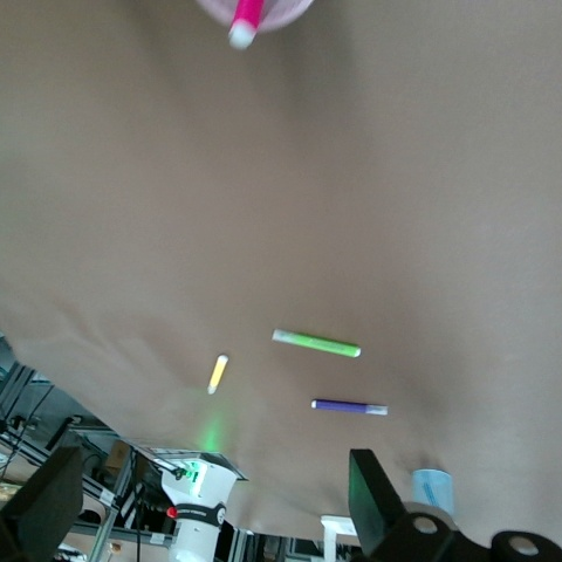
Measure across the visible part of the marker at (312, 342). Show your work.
Real span ≈ 13.2 cm
Edges: (273, 334), (359, 352)
Apparent span = √((359 − 273)² + (352 − 334)²) = 88 px
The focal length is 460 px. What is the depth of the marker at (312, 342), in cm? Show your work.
Depth = focal length × real span / apparent span = 460 × 13.2 / 88 = 69.0 cm
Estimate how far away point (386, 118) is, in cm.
40.8
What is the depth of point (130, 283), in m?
0.68
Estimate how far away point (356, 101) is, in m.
0.40
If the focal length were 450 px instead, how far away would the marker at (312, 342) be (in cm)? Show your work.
Depth = focal length × real span / apparent span = 450 × 13.2 / 88 = 67.5 cm
